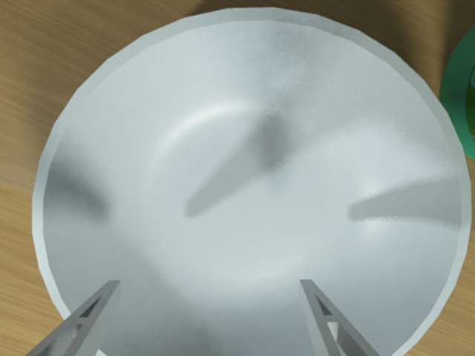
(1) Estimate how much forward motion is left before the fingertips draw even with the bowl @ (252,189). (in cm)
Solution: 2.6
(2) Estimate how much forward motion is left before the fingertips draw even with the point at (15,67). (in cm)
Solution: 3.0
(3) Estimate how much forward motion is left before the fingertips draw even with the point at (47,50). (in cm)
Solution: 3.0
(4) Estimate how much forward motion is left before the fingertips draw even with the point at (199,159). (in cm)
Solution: 2.6
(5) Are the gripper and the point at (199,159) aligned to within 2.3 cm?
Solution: Nope
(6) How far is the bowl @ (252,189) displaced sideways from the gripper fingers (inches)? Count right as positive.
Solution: +0.6
